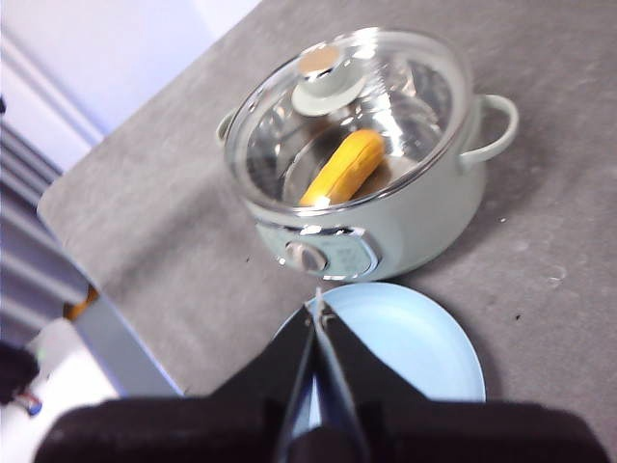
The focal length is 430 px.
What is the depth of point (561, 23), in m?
0.57
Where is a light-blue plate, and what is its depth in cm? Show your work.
Position in the image: (408, 330)
Edge pixels: (350, 284), (484, 391)
Span in the image = √((484 - 350)² + (391 - 284)²) = 171 px
Real span ≈ 15.1 cm
Distance = focal length × real span / span in the image = 430 × 15.1 / 171 = 38.0 cm
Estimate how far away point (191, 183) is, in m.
0.66
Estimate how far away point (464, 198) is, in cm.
38.7
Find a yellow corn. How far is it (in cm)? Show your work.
Position in the image: (359, 154)
Edge pixels: (328, 161), (361, 185)
Span in the image = √((361 - 328)² + (185 - 161)²) = 41 px
Real span ≈ 4.2 cm
Distance = focal length × real span / span in the image = 430 × 4.2 / 41 = 44.0 cm
